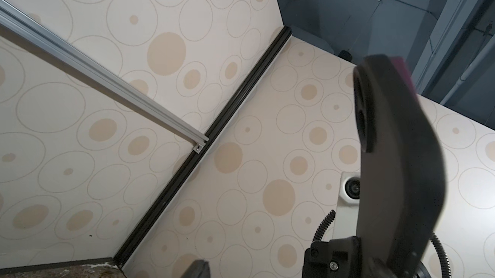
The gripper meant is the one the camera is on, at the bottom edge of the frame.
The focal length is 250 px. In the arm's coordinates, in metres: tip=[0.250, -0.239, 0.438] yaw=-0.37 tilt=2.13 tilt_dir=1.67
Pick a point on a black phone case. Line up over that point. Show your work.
Black phone case: at (400, 177)
Spot straight below the gripper: (282, 275)
Gap right in the image ≈ 0.012 m
Gap up in the image ≈ -0.023 m, ignoring height (the point only appears above the landing spot because of the viewpoint)
Image right, in the arm's axes = (cos(yaw), sin(yaw)) = (cos(-0.37), sin(-0.37)) = (0.932, -0.362)
Image up, in the arm's axes = (-sin(yaw), cos(yaw)) = (0.362, 0.932)
Move = gap right × image right + gap up × image up = 0.012 × (0.932, -0.362) + (-0.023) × (0.362, 0.932) = (0.003, -0.026) m
New position = tip + move = (0.250, -0.239) + (0.003, -0.026) = (0.253, -0.265) m
Distance to move = √(0.003² + (-0.026)²) = 0.026 m
Lined up to begin with (within 0.02 m)? 0.026 ≥ 0.02, so no
